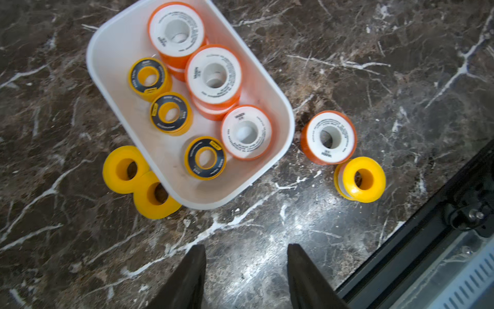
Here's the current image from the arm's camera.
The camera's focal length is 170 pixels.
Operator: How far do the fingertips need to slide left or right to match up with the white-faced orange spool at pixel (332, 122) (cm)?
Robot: Close to 12.3 centimetres to the right.
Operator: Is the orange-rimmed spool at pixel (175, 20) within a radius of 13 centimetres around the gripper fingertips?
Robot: No
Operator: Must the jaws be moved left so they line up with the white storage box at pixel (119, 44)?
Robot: Yes
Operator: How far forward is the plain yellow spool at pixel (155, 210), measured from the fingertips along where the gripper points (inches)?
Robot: The plain yellow spool at pixel (155, 210) is 4.0 inches ahead.
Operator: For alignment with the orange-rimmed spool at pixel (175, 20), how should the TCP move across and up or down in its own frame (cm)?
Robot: To line the gripper up with the orange-rimmed spool at pixel (175, 20) in its own frame, it should move 9.0 centimetres to the left and 13.1 centimetres up.
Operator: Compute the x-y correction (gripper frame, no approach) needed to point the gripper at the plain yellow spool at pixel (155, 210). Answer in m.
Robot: To center the plain yellow spool at pixel (155, 210) on the tool axis, the gripper moves 0.112 metres to the left and 0.069 metres down.
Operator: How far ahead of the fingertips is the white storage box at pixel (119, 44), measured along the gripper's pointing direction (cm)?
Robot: Around 19.7 centimetres forward.
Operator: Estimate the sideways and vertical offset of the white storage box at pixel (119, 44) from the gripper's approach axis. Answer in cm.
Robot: The sideways and vertical offset from the gripper's axis to the white storage box at pixel (119, 44) is 16.3 centimetres to the left and 10.5 centimetres up.
